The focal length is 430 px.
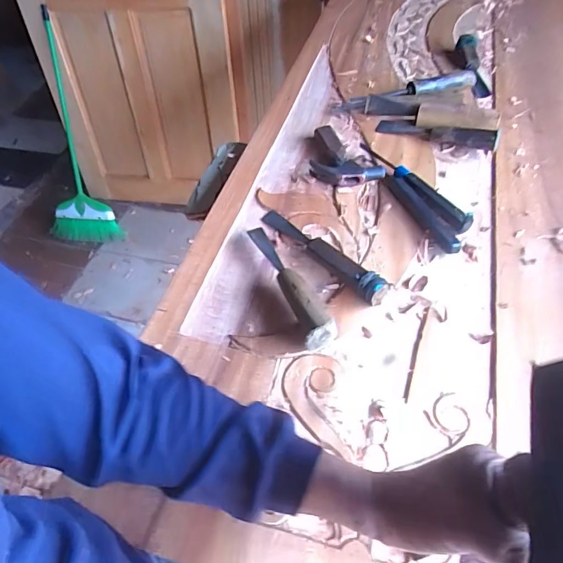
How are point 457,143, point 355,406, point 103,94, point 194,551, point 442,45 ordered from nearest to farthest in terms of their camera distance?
point 194,551 < point 355,406 < point 457,143 < point 442,45 < point 103,94

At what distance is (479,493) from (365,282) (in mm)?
282

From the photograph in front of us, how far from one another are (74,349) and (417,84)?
2.420ft

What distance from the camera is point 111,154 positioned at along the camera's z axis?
1924 millimetres

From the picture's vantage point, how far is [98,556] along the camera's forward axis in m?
0.304

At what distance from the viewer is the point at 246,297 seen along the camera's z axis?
552 mm

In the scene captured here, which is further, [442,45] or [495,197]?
[442,45]

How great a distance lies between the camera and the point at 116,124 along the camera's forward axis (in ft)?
6.035

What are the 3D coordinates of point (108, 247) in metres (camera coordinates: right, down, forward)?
(-0.760, -0.149, 1.871)

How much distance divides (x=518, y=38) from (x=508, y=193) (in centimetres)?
49.7

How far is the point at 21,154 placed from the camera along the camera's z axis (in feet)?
7.265

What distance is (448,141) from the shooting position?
0.693 m

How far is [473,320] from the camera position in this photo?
1.656 feet

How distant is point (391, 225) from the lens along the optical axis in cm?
59.7

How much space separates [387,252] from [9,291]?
445 mm

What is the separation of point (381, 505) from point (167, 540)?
0.206 m

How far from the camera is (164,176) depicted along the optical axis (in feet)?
6.350

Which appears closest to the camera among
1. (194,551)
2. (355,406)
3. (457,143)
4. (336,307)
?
(194,551)

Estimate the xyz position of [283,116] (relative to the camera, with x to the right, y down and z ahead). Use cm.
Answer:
(0.4, -30.8, 79.4)

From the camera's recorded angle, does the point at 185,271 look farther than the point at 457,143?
No

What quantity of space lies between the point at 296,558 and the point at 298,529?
0.023 metres

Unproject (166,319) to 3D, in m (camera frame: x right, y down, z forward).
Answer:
(-0.144, 0.048, 0.532)

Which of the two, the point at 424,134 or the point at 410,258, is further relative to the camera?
the point at 424,134
